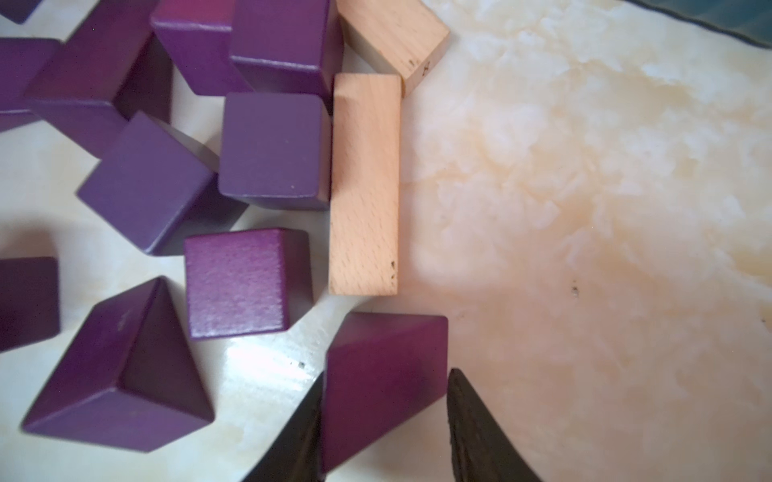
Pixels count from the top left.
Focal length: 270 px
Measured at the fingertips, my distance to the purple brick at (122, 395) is 81 millimeters.
